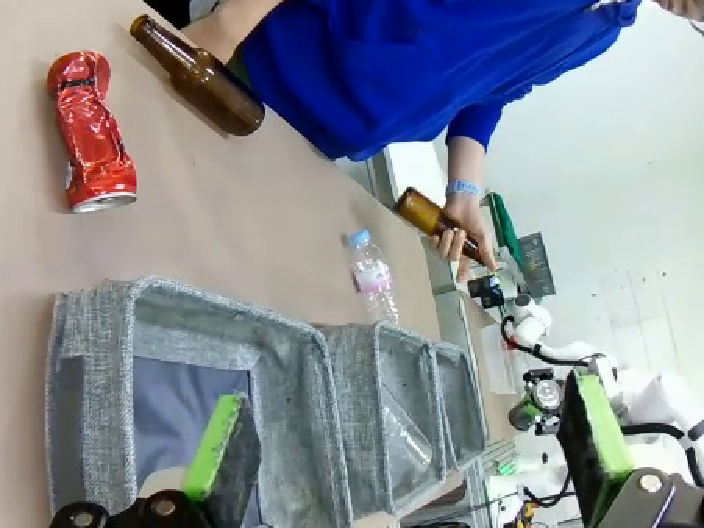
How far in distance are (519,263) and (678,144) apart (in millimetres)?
1594

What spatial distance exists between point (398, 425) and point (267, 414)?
0.336 metres

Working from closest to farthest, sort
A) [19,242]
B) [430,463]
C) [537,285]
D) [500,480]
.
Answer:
[19,242]
[430,463]
[500,480]
[537,285]

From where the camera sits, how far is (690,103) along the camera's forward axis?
270.2cm

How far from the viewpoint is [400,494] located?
0.688m

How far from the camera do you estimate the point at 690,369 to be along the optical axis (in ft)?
10.539

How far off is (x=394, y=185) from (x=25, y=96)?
103.2 centimetres

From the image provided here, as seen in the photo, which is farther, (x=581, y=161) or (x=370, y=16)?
(x=581, y=161)

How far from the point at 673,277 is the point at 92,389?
149.81 inches

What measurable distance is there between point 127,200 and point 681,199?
12.610 feet

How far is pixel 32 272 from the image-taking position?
347mm

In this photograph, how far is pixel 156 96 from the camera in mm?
532

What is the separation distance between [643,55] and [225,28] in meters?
2.377

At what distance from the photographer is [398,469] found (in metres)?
0.786

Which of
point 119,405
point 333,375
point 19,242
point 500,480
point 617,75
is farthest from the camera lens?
point 617,75

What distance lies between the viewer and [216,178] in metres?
0.600

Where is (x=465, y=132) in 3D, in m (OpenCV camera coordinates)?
(0.211, -0.240, 1.006)

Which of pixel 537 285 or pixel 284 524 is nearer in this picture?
pixel 284 524

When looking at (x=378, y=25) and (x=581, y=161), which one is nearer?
(x=378, y=25)

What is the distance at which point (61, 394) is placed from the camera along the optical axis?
1.061 feet

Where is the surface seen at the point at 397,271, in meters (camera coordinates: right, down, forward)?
(0.091, 0.014, 1.131)

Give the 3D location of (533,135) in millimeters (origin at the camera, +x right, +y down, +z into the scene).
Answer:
(1029, -717, 3037)

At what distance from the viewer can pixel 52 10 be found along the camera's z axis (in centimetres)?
40.9
